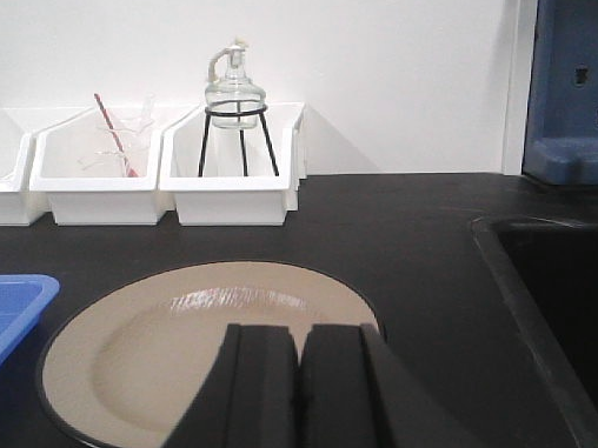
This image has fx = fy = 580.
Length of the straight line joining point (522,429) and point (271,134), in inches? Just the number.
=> 19.9
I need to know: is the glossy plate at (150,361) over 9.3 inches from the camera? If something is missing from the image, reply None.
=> yes
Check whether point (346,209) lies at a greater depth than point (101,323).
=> yes
